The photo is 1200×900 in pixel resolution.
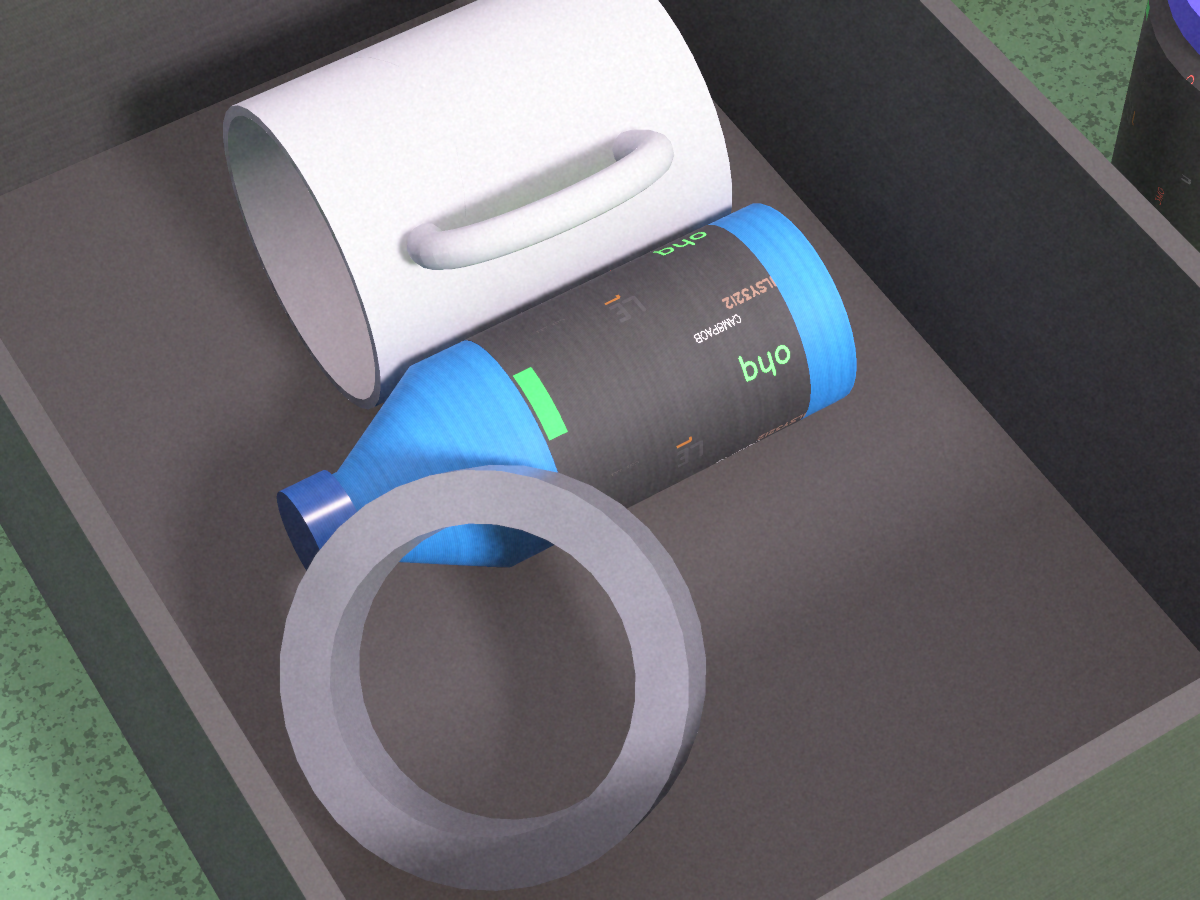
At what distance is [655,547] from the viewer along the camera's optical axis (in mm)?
639

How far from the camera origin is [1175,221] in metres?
0.74

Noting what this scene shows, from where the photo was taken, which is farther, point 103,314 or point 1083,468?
point 103,314

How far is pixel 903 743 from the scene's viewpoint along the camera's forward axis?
0.68 m

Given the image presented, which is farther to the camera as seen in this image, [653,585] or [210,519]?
[210,519]

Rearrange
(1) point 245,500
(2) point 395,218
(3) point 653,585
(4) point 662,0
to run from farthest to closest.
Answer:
1. (4) point 662,0
2. (1) point 245,500
3. (2) point 395,218
4. (3) point 653,585

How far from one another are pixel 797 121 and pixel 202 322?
18.3 centimetres

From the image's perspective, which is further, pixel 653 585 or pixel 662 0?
pixel 662 0

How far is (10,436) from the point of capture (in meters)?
0.62

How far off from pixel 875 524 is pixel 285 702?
176 millimetres

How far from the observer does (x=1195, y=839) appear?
0.61 m

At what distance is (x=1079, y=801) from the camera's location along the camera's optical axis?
1.803 feet

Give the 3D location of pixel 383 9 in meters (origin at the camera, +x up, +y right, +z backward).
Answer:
(0.138, -0.068, -0.827)

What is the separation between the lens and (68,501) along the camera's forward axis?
1.916 feet

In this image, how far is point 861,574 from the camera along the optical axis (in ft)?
2.34

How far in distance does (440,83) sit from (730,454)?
0.414 feet

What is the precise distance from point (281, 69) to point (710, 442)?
213 millimetres

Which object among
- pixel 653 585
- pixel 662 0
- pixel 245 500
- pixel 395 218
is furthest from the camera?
pixel 662 0

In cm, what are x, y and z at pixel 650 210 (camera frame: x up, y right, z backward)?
(6.5, 1.4, -71.4)

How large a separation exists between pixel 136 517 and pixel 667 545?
5.76 inches

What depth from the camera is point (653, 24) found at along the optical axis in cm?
71.0

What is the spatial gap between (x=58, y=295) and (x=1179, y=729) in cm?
37.0

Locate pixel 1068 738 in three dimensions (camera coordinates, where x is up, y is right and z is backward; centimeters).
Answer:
(-7.5, 12.1, -68.2)
